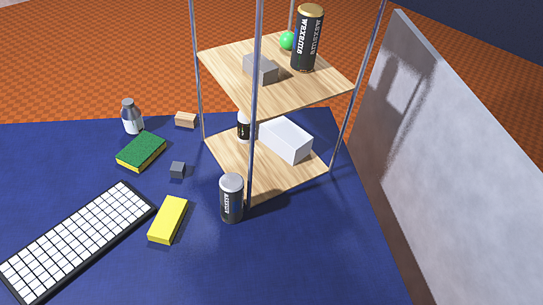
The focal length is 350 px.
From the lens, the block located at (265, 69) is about 0.704 m away.
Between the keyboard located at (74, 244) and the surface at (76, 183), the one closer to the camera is the keyboard located at (74, 244).
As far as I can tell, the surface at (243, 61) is 0.739 m from the camera.
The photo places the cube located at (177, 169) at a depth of 0.877 m.
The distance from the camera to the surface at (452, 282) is 0.779 m.
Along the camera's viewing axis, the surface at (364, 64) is 0.698 m out.
